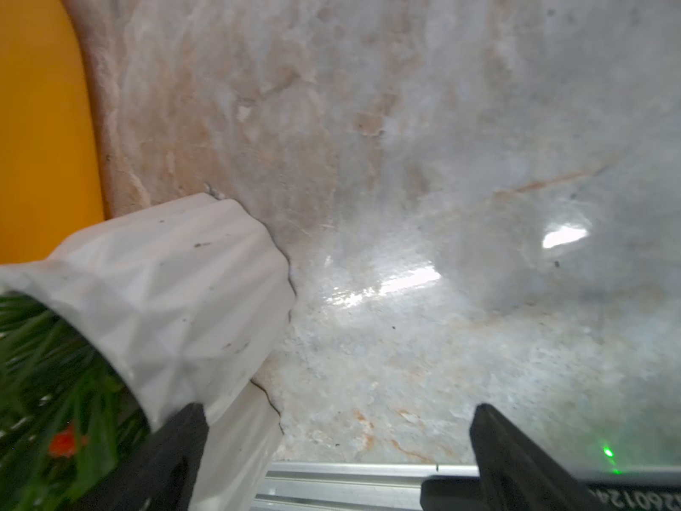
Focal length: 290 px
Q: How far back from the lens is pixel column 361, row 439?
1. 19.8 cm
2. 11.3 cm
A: 1.
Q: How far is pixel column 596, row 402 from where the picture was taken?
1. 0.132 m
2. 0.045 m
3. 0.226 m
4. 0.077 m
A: 1.
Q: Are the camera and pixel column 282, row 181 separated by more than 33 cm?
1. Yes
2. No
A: 2.
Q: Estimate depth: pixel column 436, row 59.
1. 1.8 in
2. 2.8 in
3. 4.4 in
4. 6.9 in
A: 3.
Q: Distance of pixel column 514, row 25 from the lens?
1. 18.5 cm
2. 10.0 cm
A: 2.
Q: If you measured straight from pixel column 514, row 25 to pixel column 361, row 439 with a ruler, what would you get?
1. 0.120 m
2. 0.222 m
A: 2.
